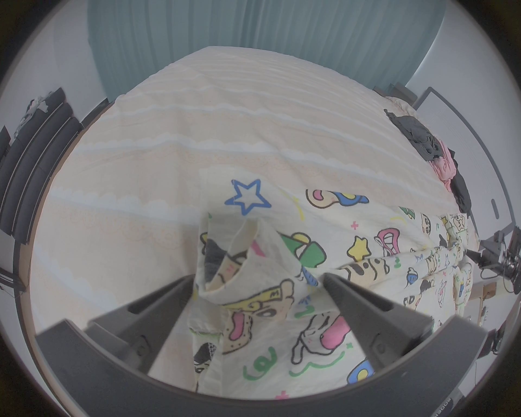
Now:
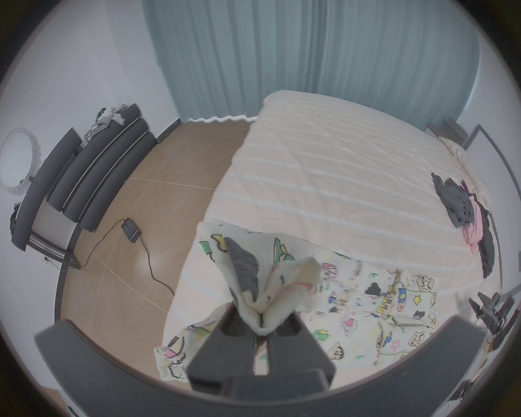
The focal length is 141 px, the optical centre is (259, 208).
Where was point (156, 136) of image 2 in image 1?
[81, 120]
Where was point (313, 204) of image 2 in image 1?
[209, 97]
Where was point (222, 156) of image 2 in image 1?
hidden
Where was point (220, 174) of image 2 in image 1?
hidden
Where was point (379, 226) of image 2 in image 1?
[330, 123]
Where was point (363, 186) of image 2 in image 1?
[296, 89]
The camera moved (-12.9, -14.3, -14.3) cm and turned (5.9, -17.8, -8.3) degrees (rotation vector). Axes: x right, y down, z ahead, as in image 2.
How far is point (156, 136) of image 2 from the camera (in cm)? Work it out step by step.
In image 1: (81, 120)
Lens distortion: too large to triangulate
Estimated depth ≈ 128.7 cm
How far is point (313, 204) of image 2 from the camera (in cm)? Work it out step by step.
In image 1: (209, 97)
Lens distortion: too large to triangulate
Estimated depth ≈ 34.2 cm
